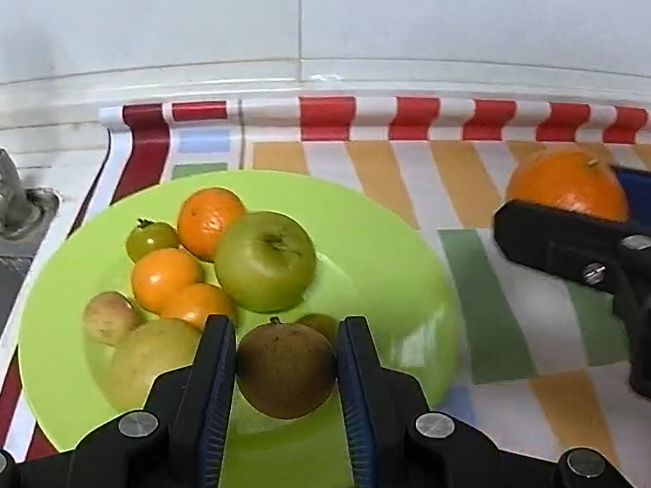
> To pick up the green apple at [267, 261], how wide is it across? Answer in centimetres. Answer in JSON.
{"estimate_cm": 4.9}
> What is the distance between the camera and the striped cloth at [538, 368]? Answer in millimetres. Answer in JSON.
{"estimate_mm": 226}
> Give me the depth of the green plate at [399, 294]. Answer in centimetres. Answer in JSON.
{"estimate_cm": 25.6}
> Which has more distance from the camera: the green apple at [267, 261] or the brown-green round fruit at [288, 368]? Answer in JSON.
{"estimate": "green apple"}
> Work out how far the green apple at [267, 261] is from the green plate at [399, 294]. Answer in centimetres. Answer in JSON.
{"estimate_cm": 7.4}
